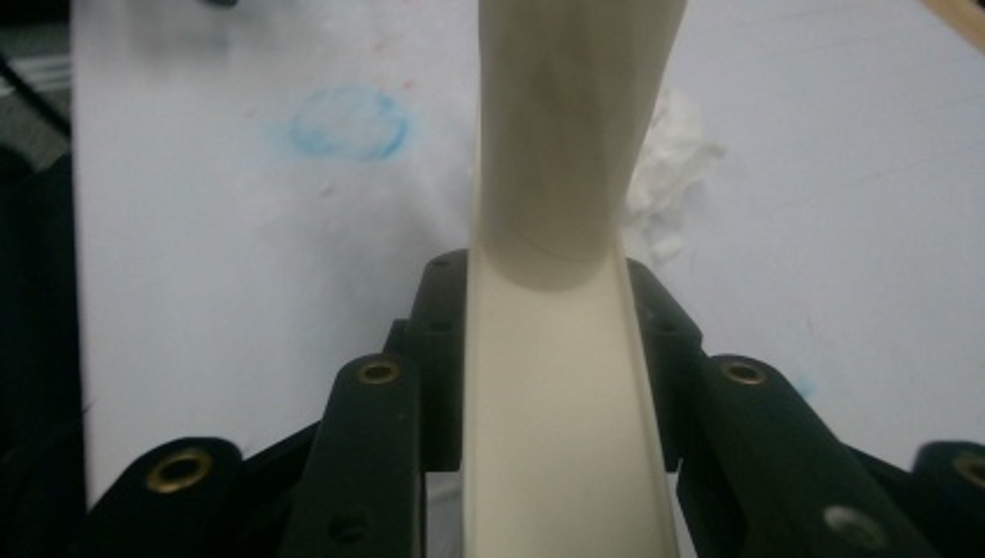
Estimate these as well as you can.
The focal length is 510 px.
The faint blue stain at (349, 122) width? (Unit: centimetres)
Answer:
Around 5.0 cm, I'd say.
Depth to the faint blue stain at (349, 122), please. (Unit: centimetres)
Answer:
Roughly 22.2 cm from the viewpoint.
